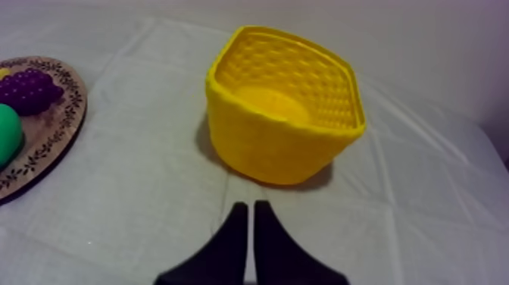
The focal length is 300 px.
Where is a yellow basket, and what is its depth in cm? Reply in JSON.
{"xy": [290, 104], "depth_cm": 46.9}
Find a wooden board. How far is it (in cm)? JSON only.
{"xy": [50, 128], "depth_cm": 29.7}
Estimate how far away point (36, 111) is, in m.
0.30
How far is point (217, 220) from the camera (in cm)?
29.4
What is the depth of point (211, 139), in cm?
34.6
